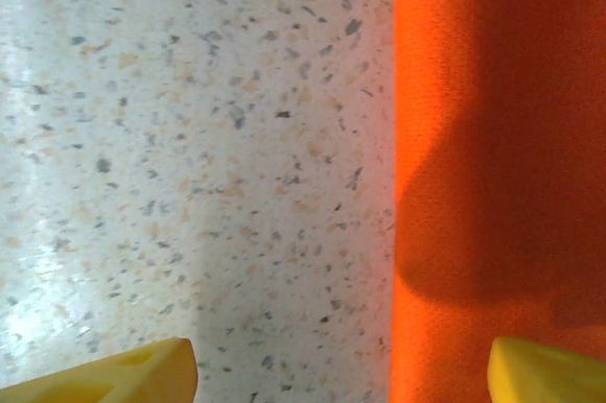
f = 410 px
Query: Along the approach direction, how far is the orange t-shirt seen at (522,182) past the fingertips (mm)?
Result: 34 mm.
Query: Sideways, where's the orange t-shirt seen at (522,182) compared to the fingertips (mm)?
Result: Right by 49 mm.
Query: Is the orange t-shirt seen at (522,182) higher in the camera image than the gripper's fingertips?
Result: Yes.
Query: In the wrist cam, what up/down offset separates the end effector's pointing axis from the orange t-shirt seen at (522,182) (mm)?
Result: Up by 29 mm.
